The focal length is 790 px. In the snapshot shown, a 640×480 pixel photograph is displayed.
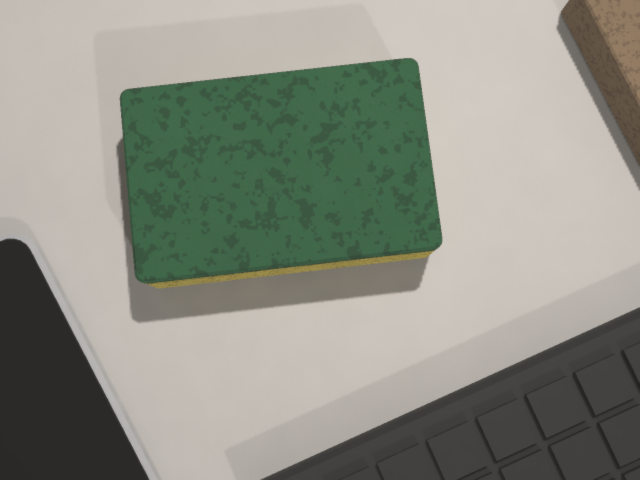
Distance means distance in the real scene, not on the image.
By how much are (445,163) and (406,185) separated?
0.038m

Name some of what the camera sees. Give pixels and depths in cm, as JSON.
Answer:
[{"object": "sponge", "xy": [279, 173], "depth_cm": 27.3}]

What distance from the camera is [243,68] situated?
12.16 inches

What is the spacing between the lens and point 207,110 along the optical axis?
27.6cm

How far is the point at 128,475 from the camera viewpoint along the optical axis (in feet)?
0.920

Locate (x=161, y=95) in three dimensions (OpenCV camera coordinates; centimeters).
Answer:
(-5.5, -5.0, 27.7)

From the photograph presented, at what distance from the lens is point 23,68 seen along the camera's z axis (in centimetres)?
30.8

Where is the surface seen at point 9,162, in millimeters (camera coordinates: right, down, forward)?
(-119, -30, 304)

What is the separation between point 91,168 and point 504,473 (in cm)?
18.8

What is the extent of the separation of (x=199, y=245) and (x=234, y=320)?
0.039m

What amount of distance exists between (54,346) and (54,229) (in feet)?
0.147

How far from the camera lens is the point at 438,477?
27.5 centimetres

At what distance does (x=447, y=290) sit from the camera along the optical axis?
0.298 meters

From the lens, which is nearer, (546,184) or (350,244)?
(350,244)

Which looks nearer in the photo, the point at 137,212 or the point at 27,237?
the point at 137,212

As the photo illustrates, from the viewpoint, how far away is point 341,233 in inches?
10.66

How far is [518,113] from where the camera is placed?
1.007 feet
